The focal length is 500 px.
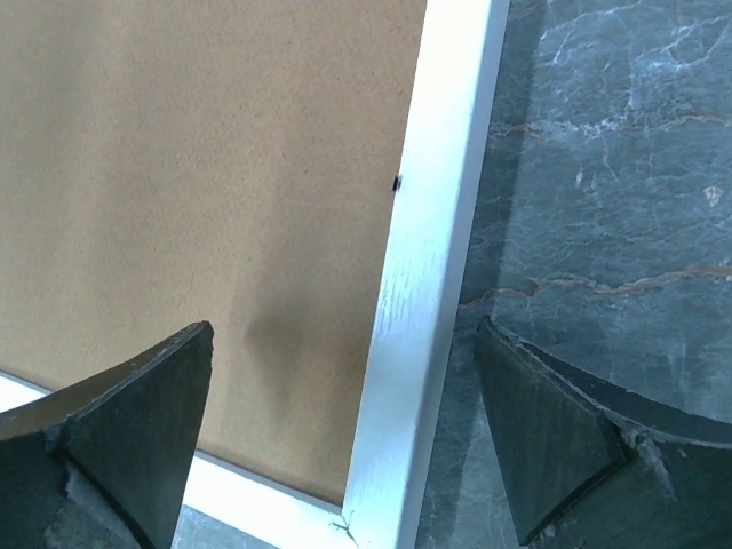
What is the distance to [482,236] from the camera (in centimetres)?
15.6

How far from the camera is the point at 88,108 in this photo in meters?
0.197

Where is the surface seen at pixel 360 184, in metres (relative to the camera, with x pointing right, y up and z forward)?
(-0.002, 0.027, 0.152)

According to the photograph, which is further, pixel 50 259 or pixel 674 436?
pixel 50 259

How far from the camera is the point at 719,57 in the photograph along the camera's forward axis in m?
0.134

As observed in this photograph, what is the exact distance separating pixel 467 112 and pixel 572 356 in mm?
76

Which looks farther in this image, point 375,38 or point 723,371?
point 375,38

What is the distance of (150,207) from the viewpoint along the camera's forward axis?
182mm

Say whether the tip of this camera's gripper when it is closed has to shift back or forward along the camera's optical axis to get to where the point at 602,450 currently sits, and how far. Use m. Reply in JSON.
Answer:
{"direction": "back", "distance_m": 0.072}

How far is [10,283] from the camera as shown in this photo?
0.213m

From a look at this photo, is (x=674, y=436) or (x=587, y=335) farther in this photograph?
(x=587, y=335)

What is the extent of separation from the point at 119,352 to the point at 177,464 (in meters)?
0.089

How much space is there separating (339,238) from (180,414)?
68mm

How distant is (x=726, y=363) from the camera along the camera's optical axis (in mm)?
132

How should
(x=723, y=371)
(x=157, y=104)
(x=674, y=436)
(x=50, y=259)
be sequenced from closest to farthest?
(x=674, y=436)
(x=723, y=371)
(x=157, y=104)
(x=50, y=259)

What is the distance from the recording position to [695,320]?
0.134m

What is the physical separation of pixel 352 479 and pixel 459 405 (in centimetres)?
4.0

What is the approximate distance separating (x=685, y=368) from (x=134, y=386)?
137mm

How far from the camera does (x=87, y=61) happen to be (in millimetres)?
199

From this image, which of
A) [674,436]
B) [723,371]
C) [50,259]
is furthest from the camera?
[50,259]

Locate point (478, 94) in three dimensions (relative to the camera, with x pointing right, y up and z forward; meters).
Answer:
(0.031, 0.050, 0.139)

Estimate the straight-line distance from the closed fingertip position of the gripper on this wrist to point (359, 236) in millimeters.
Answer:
29

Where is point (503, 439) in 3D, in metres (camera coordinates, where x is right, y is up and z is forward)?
(0.034, -0.041, 0.124)

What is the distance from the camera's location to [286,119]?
0.529ft

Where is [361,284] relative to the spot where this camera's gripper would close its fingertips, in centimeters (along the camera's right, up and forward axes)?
(0.6, 1.4, 0.2)

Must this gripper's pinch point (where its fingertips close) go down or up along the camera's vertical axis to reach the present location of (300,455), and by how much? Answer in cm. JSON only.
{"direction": "down", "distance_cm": 4.1}

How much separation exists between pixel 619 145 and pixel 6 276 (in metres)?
0.247
